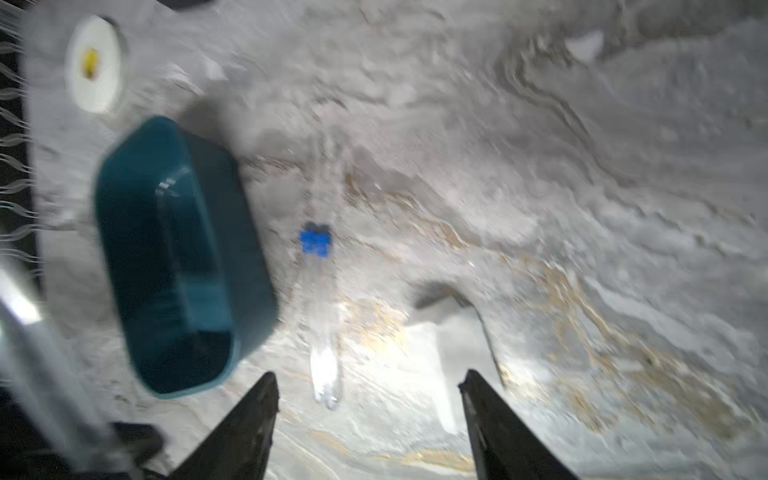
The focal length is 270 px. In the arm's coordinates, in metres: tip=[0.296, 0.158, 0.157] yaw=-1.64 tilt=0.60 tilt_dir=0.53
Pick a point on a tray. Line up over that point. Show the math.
Tray: at (248, 266)
Where the gripper would land: (435, 302)
Error right in the image ≈ -0.177 m
Error up in the image ≈ 0.025 m
Image right, in the arm's axes = (cos(yaw), sin(yaw)) = (cos(-1.64), sin(-1.64)) = (-0.069, -0.998)
Image up, in the arm's axes = (-sin(yaw), cos(yaw)) = (0.998, -0.069)
Move = error right × image right + error up × image up = -0.177 × (-0.069, -0.998) + 0.025 × (0.998, -0.069) = (0.037, 0.175) m
Goal = tip + move = (0.296, 0.158) + (0.037, 0.175) = (0.333, 0.333) m
Length of the move = √(0.037² + 0.175²) = 0.179 m
Lined up to begin with (within 0.02 m)? 0.179 ≥ 0.02, so no
